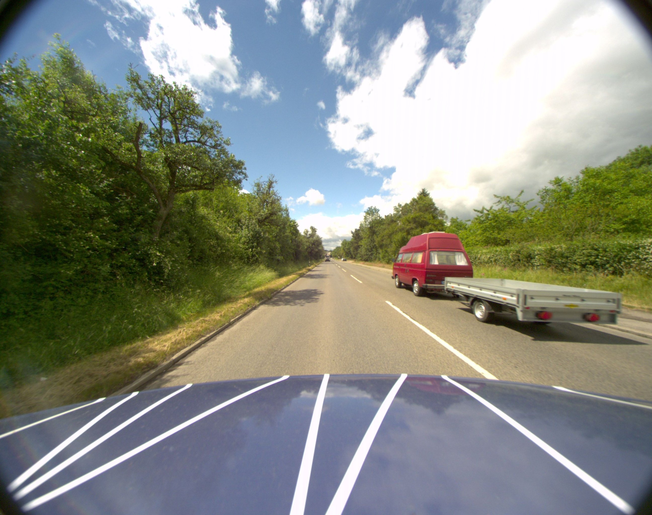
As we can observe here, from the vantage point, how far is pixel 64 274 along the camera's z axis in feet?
18.3

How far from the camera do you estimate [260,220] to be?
63.7ft

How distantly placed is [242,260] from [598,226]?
24217 mm

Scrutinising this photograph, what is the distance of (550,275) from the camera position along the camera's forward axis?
11.8 metres

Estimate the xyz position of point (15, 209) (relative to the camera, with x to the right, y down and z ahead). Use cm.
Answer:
(-649, -105, 477)

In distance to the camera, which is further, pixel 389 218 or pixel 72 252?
pixel 389 218

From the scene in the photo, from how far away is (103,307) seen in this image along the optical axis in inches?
250

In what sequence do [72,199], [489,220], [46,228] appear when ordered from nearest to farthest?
[46,228]
[72,199]
[489,220]

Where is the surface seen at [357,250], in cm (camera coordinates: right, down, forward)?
(947, -293, 7147)

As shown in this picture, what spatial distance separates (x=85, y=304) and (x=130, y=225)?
3210mm

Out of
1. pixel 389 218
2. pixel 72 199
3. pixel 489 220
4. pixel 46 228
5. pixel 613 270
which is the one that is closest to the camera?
pixel 46 228

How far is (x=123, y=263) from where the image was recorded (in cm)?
757

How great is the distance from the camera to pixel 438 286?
23.0 ft

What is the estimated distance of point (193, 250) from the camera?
454 inches

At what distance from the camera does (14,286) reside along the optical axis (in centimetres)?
448

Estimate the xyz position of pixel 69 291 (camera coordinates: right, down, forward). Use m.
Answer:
(-6.56, 0.80, 5.83)

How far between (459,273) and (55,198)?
10732 millimetres

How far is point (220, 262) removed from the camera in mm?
14946

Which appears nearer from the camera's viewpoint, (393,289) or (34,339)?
(34,339)

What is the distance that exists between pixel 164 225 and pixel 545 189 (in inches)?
1085

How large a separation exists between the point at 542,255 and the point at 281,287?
14.6 meters

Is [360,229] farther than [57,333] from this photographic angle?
Yes

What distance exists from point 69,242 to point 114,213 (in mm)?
1887
